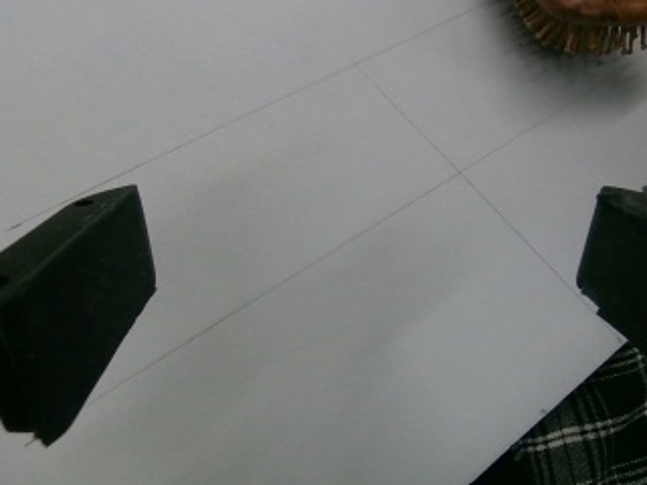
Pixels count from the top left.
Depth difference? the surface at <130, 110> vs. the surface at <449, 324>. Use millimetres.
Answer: Approx. 49 mm
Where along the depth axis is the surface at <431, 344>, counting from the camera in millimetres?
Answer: Approx. 186 mm
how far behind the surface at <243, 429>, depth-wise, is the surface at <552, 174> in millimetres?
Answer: Approx. 56 mm
